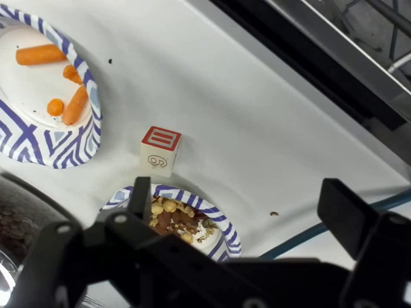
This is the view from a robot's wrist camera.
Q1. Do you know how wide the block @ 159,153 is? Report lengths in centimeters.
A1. about 3.2 centimeters

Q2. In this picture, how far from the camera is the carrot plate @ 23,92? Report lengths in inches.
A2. about 12.0 inches

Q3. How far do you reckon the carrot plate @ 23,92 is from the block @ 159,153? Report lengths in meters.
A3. about 0.152 meters

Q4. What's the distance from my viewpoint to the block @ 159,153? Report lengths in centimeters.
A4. about 26.8 centimeters

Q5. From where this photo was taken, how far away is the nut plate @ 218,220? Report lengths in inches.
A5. about 11.2 inches

